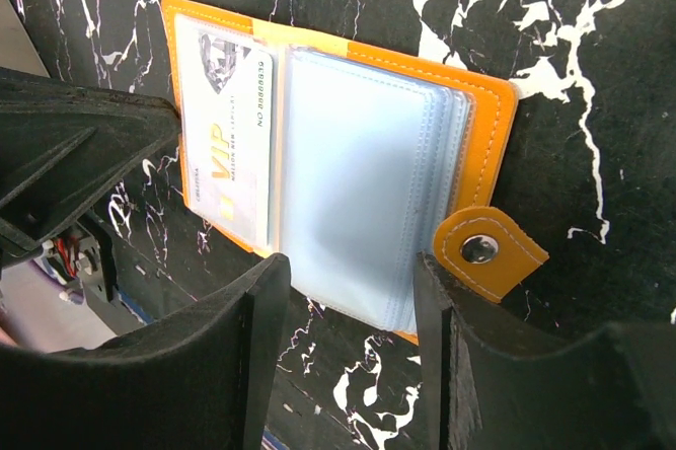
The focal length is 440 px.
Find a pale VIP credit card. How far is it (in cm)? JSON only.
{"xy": [223, 62], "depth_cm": 17.1}
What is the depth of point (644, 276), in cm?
11.8
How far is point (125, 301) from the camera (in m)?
0.348
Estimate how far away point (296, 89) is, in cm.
15.2
